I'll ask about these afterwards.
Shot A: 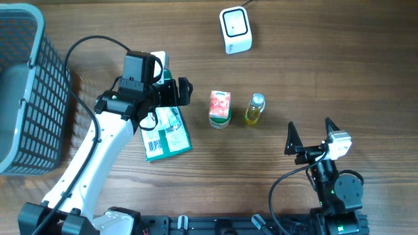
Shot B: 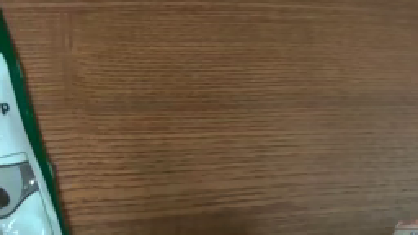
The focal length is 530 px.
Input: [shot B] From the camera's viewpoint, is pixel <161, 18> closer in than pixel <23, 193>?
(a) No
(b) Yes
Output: (a) No
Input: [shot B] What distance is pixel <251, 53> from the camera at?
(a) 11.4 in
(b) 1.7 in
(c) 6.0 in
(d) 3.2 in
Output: (a) 11.4 in
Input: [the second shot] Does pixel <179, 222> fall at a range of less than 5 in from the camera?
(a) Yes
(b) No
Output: (b) No
